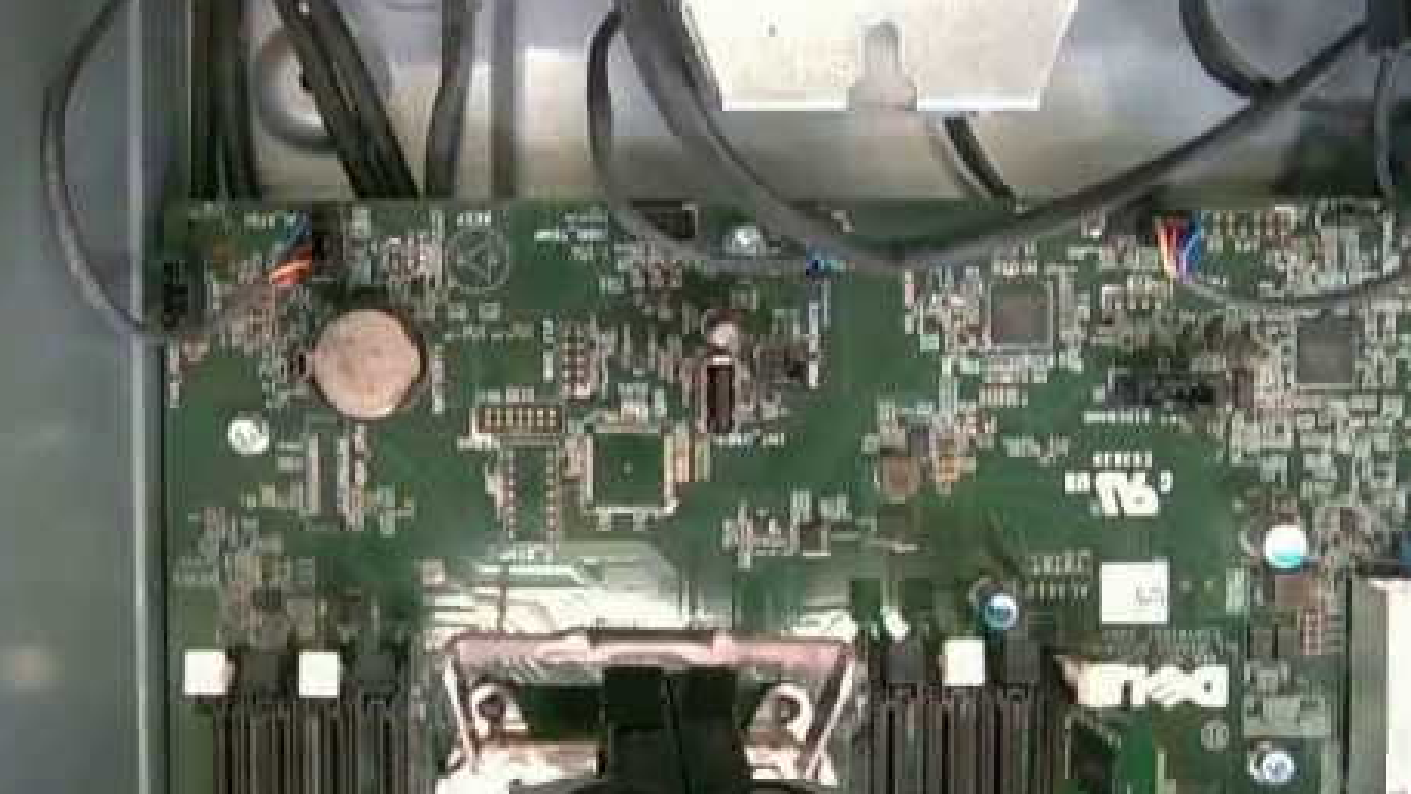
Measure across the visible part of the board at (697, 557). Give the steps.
True size ≈ 22.7 cm
Edges: (167, 524), (1353, 600)
Apparent size = √((1353 − 167)² + (600 − 524)²) = 1188 px
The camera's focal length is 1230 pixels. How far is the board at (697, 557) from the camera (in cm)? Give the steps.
Distance from the camera = focal length × true size ÷ apparent size = 1230 × 22.7 ÷ 1188 = 23.5 cm
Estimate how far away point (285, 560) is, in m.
0.23
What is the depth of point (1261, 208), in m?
0.23
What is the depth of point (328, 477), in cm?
23.3
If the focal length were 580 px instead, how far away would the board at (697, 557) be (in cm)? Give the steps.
Distance from the camera = focal length × true size ÷ apparent size = 580 × 22.7 ÷ 1188 = 11.1 cm
